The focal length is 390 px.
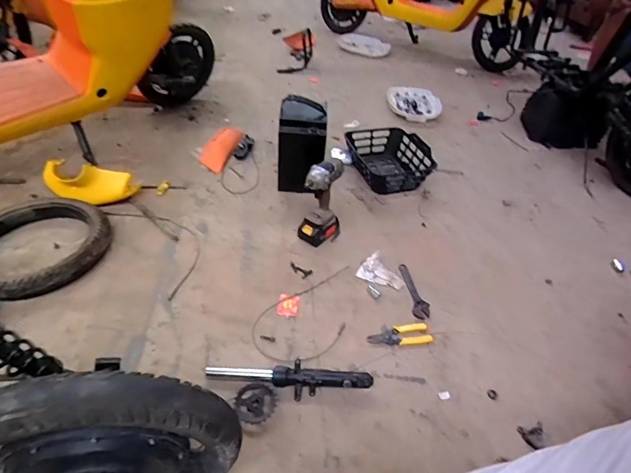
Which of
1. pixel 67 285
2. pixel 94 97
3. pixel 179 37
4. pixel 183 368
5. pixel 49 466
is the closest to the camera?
pixel 49 466

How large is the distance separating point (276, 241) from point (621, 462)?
1080 millimetres

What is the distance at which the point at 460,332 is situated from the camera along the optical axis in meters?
0.992

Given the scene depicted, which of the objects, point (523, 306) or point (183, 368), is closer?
point (183, 368)

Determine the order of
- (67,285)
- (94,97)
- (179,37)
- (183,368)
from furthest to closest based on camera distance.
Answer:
(179,37) > (94,97) > (67,285) > (183,368)

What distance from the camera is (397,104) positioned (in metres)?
2.142

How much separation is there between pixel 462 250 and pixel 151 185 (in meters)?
1.093

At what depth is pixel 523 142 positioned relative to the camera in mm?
2061

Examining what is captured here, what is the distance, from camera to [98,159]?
148.8cm

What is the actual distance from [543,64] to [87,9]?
2.229 metres

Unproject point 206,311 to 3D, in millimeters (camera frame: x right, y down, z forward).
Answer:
(-276, 190, 994)

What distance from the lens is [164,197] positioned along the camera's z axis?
1.335 metres

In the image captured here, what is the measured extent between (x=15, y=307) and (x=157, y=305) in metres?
0.345

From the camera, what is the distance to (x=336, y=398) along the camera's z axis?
84.0 centimetres

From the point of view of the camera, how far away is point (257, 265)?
1.140 metres

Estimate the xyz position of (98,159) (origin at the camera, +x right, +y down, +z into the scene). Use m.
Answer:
(-0.818, -0.290, 1.486)

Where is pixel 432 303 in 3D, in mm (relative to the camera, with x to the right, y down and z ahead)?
(324, 187, 1065)

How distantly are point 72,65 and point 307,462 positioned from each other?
1408 millimetres

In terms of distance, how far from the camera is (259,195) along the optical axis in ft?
4.585

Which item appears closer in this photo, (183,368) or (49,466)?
(49,466)

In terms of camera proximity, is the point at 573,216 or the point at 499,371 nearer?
the point at 499,371

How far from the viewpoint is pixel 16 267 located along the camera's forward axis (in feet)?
3.666

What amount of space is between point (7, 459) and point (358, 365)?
2.102 feet
